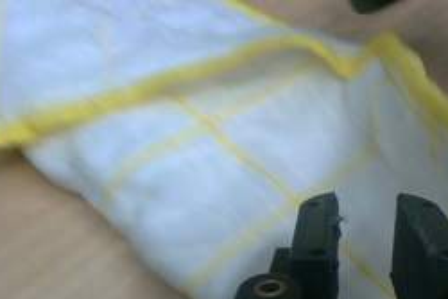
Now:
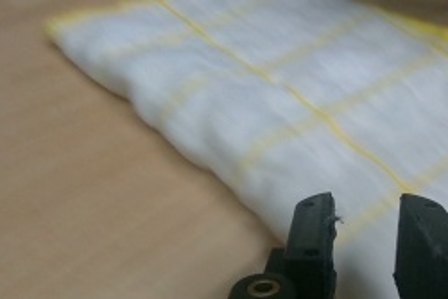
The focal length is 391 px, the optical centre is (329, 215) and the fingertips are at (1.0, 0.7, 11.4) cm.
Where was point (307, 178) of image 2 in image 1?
[181, 196]
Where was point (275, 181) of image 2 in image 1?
[143, 204]
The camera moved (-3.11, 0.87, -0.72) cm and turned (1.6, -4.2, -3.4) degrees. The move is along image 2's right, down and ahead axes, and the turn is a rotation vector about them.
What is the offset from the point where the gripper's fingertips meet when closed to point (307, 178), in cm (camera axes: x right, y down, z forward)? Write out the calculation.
Same point in image 1: (181, 196)
Lens distortion: small
Corrected for the turn = (181, 196) rotated by (-1.6, 4.2, 3.4) degrees = (214, 200)
Disparity in x = 214 - 307 = -93 px
Pixels from centre = 214 - 329 = -115 px
Depth = (focal length × move right - pixels from centre × move ahead) / disparity = (391 × (-3.11) - (-115) × (-0.72)) / (-93) = (-1216.01 - 82.8) / (-93) = -1298.81 / (-93) = 14.0 cm
Right of the camera = (x - centre x) × depth / focal length = (307 - 329) × 14.0 / 391 = -0.8 cm
Down from the camera = (y - centre y) × depth / focal length = (178 - 215) × 14.0 / 391 = -1.3 cm
Offset = (right, down, depth) - fingertips = (-0.8, -1.3, 14.0) - (1.0, 0.7, 11.4) = (-1.8, -2.0, 2.6) cm
Would the fingertips close on that exact spot? no
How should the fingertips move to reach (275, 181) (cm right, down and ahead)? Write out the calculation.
Same point in image 1: (143, 204)
Lens distortion: small
Corrected for the turn = (143, 204) rotated by (-1.6, 4.2, 3.4) degrees = (178, 205)
Disparity in x = 178 - 275 = -97 px
Pixels from centre = 178 - 329 = -151 px
Depth = (focal length × move right - pixels from centre × move ahead) / disparity = (391 × (-3.11) - (-151) × (-0.72)) / (-97) = (-1216.01 - 108.72) / (-97) = -1324.73 / (-97) = 13.7 cm
Right of the camera = (x - centre x) × depth / focal length = (275 - 329) × 13.7 / 391 = -1.9 cm
Down from the camera = (y - centre y) × depth / focal length = (181 - 215) × 13.7 / 391 = -1.2 cm
Offset = (right, down, depth) - fingertips = (-1.9, -1.2, 13.7) - (1.0, 0.7, 11.4) = (-2.9, -1.9, 2.3) cm
Would the fingertips close on that exact spot? no
